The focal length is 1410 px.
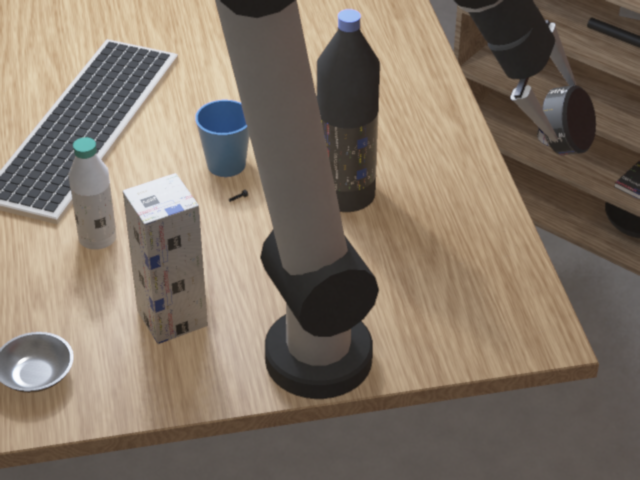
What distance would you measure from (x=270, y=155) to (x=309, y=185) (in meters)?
0.063

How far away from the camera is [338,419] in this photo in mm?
2983

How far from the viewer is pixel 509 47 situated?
1.635 m

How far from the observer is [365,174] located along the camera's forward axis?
2017 millimetres

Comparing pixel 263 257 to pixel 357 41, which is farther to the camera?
pixel 357 41

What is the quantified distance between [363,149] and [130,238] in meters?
0.375

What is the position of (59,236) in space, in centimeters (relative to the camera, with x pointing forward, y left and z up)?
(201.5, 37.3, 0.5)

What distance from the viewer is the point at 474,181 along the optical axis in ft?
6.911

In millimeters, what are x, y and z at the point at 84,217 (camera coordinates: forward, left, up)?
(1956, 327, 31)

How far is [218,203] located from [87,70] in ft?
1.259

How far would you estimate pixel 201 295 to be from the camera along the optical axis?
1.841 metres

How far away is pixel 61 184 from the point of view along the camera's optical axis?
6.817ft

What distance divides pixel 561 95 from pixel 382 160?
46.5 centimetres

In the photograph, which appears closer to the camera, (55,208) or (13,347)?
(13,347)

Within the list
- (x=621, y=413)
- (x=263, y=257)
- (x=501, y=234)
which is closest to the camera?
(x=263, y=257)

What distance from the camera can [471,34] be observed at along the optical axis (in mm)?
3296

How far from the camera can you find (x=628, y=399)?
302.5cm
